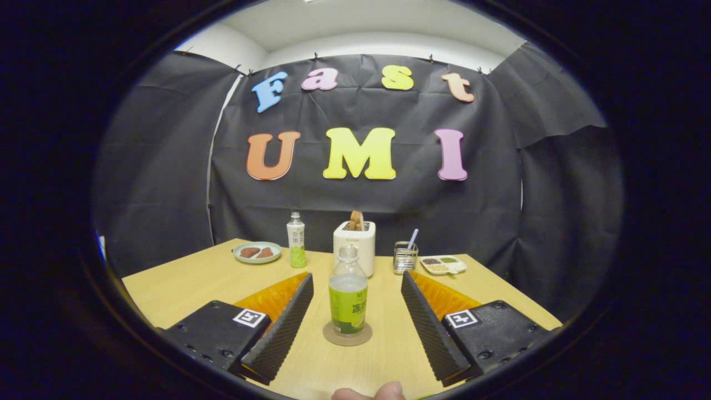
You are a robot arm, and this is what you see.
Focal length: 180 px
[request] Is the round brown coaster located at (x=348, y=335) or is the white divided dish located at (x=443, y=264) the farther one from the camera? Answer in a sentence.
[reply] Of the round brown coaster located at (x=348, y=335) and the white divided dish located at (x=443, y=264), the one with the larger depth is the white divided dish.
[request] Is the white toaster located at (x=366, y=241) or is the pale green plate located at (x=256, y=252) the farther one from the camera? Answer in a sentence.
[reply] Of the white toaster located at (x=366, y=241) and the pale green plate located at (x=256, y=252), the one with the larger depth is the pale green plate.
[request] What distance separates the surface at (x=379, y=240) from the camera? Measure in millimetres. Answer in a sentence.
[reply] From where the picture was taken, the surface at (x=379, y=240) is about 779 mm away.
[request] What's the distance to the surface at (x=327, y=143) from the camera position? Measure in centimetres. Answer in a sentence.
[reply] The depth of the surface at (x=327, y=143) is 77.1 cm.
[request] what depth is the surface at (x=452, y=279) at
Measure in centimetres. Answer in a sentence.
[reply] In this image, the depth of the surface at (x=452, y=279) is roughly 47.2 cm.
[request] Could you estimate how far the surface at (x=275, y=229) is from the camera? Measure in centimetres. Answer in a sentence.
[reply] The camera is separated from the surface at (x=275, y=229) by 80.6 cm.
